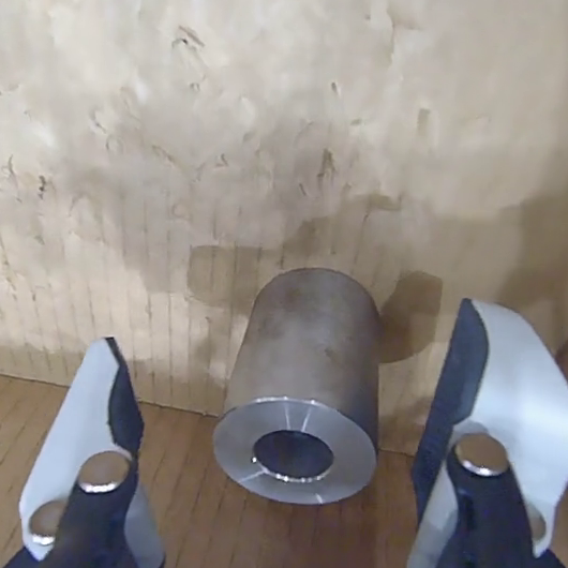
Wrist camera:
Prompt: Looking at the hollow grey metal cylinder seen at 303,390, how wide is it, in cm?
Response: 3.7 cm

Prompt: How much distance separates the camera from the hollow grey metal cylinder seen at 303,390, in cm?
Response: 11.8 cm

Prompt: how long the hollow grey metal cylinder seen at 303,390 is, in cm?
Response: 6.4 cm

